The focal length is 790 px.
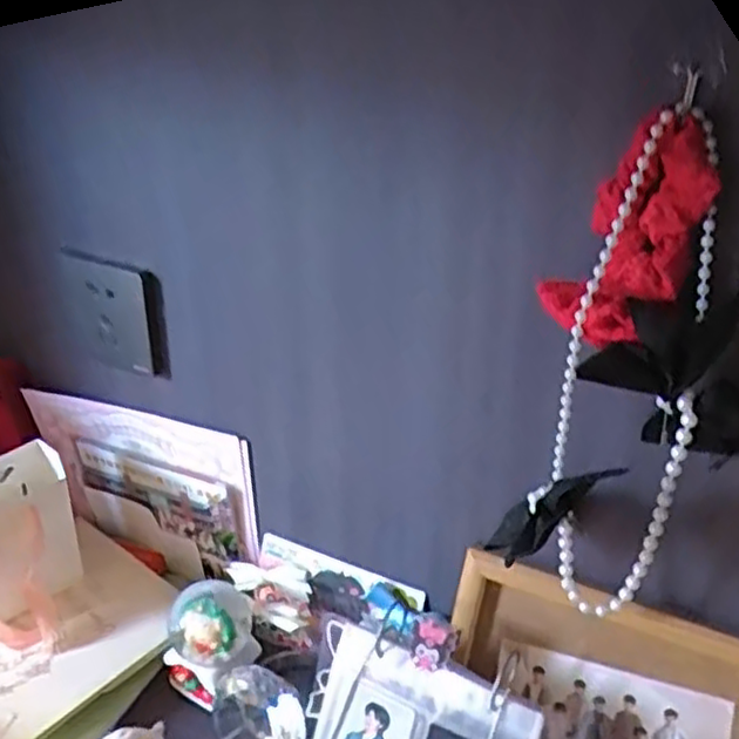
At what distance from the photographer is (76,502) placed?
751mm

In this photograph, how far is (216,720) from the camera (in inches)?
23.78

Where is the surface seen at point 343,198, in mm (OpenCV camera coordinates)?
(-16, -103, 476)

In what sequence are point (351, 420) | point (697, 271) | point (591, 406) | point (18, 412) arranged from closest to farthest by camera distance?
point (697, 271)
point (591, 406)
point (351, 420)
point (18, 412)

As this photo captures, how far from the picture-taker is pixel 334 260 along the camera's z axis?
1.722 feet

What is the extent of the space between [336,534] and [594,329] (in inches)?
12.60

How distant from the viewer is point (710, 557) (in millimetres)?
477

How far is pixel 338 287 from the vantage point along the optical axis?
0.540 metres

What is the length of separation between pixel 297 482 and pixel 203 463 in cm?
8.3

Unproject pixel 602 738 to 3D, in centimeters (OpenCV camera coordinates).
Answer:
(15.5, 24.5, 52.5)

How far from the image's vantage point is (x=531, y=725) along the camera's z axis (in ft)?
1.560

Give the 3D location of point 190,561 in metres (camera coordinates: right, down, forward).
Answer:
(-0.163, 0.175, 0.720)

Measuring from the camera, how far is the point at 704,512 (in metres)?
0.464

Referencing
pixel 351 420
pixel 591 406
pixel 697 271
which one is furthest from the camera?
pixel 351 420

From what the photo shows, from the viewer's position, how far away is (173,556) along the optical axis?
74.6 centimetres

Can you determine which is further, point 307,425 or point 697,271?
point 307,425

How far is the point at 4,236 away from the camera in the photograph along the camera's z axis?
1.826ft

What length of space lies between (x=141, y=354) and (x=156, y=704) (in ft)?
0.915

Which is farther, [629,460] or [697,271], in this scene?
[629,460]

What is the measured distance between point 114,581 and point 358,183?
16.87 inches

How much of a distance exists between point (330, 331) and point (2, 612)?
1.156 ft

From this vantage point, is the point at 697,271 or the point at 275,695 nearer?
the point at 697,271

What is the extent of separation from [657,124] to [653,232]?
0.053 metres
